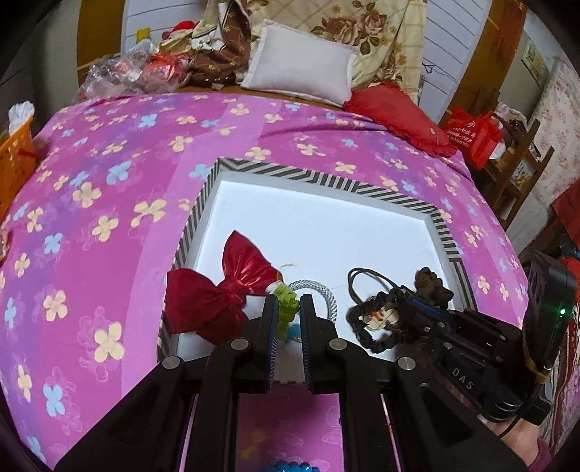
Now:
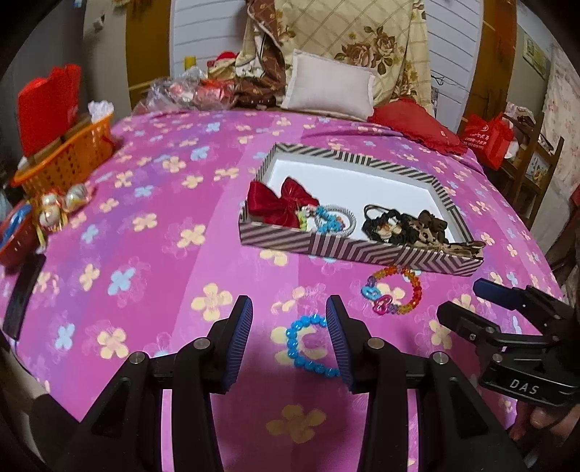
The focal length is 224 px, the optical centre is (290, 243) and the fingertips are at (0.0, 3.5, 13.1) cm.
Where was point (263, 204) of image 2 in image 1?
[191, 308]
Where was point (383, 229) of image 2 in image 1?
[375, 318]
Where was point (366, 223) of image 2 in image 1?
[352, 310]
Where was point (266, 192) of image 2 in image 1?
[196, 284]
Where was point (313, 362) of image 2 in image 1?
out of view
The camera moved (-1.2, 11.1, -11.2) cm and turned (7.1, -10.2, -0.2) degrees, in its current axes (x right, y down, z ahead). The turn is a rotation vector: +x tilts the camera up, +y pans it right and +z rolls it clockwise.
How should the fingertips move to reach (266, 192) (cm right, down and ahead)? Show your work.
Same point in image 1: (196, 284)
Lens distortion: small
Corrected for the turn = (196, 284) rotated by (-7.1, 10.2, 0.2) degrees = (238, 310)
Parallax in y = 310 - 192 = 118 px
Pixels from centre = 310 - 243 = 67 px
Depth = (focal length × move down - pixels from centre × move ahead) / parallax = (224 × 11.1 - 67 × (-11.2)) / 118 = (2486.4 - (-750.4)) / 118 = 3236.8 / 118 = 27.4 cm
Right of the camera = (x - centre x) × depth / focal length = (266 - 290) × 27.4 / 224 = -2.9 cm
Down from the camera = (y - centre y) × depth / focal length = (192 - 243) × 27.4 / 224 = -6.2 cm
From the fingertips = (right, down, depth) - fingertips = (-2.9, -6.2, 27.4) - (0.0, 3.5, 13.1) = (-2.9, -9.7, 14.3) cm
Between the fingers? no
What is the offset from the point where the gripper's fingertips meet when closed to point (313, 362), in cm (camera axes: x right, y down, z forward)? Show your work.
Same point in image 1: out of view, so can't triangulate
Depth ≈ 16.5 cm
Right of the camera ≈ 1.9 cm
Down from the camera ≈ 9.8 cm
From the fingertips = (right, down, depth) - fingertips = (1.9, 9.8, 16.5) - (0.0, 3.5, 13.1) = (1.9, 6.3, 3.4) cm
Between the fingers? no
